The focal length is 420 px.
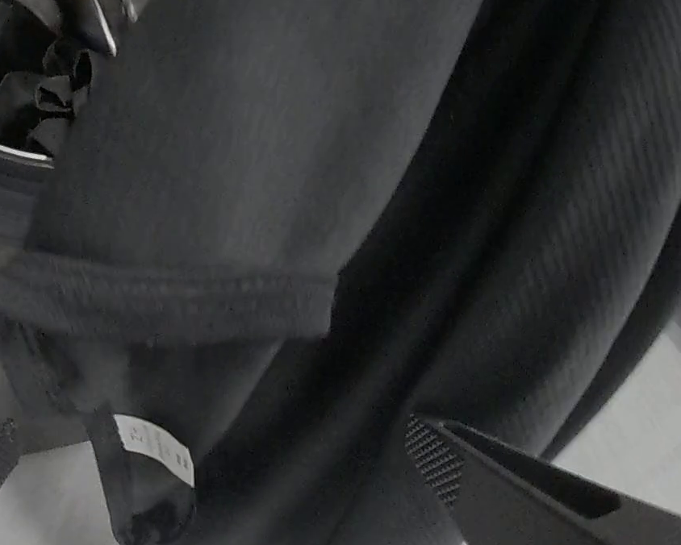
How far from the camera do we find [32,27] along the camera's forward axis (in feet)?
1.03

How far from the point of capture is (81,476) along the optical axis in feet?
1.23

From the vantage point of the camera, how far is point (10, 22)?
0.973 ft

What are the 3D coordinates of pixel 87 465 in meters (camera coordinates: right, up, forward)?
(-0.263, -0.227, 0.388)

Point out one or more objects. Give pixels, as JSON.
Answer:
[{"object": "black garment", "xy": [431, 51]}]

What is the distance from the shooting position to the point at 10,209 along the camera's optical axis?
0.19 m

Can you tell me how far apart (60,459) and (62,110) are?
0.38 meters

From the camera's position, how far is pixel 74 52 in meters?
0.31

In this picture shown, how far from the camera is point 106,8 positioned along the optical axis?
359mm

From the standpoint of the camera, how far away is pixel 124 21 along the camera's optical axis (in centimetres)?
38.8

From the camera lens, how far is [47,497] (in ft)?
1.11

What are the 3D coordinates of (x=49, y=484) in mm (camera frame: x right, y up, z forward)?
(-287, -241, 348)
